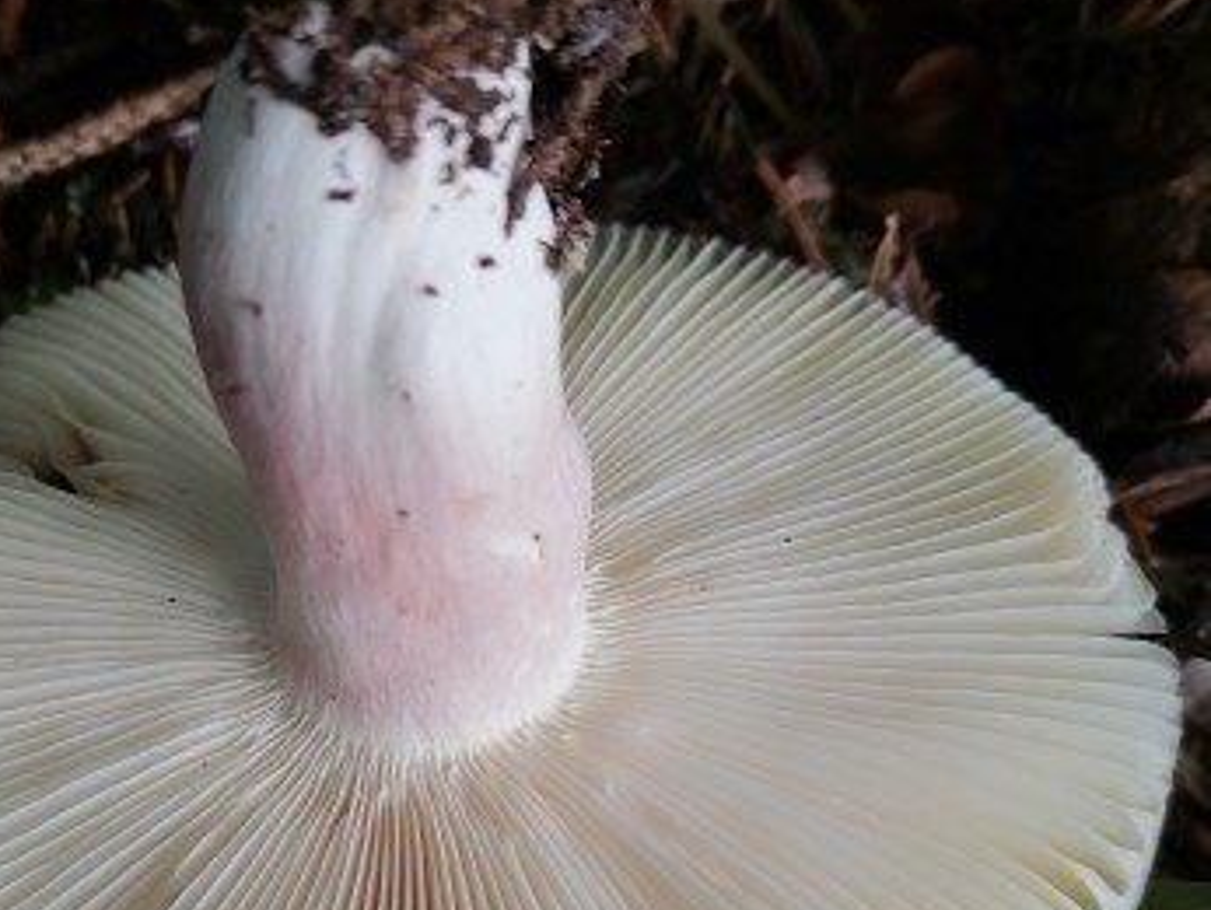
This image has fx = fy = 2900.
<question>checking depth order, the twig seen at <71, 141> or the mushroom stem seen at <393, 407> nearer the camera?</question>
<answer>mushroom stem</answer>
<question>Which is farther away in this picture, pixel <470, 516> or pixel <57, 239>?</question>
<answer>pixel <57, 239></answer>
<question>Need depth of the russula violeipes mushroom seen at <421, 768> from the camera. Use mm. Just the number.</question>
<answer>209</answer>
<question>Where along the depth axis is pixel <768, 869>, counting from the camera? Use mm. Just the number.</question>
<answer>200</answer>
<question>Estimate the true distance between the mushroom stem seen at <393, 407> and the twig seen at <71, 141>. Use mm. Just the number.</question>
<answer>84</answer>
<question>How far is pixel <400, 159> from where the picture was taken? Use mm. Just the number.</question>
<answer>184</answer>
